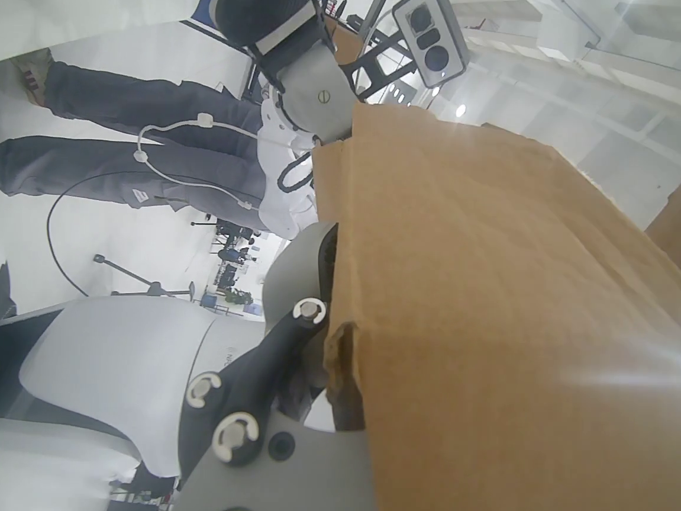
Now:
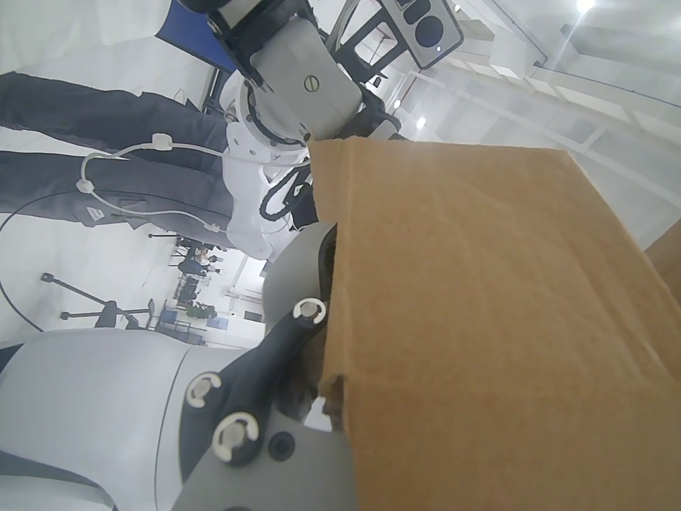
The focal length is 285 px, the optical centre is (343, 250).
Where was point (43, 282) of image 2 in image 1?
[95, 263]
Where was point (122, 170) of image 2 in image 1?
[163, 154]
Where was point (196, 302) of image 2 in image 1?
[234, 288]
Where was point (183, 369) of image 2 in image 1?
[209, 334]
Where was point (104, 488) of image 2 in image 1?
[132, 440]
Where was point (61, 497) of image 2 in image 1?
[92, 446]
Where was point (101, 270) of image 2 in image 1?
[148, 254]
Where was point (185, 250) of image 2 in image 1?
[224, 238]
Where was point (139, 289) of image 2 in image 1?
[182, 273]
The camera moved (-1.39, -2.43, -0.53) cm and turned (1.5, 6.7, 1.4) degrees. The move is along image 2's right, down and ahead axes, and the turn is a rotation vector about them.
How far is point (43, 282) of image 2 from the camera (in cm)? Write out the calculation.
Same point in image 1: (95, 263)
Lens distortion: too large to triangulate
Depth by eye ≈ 156.7 cm
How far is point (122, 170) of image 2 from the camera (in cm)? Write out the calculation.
Same point in image 1: (163, 154)
Lens distortion: too large to triangulate
Depth by eye ≈ 77.9 cm
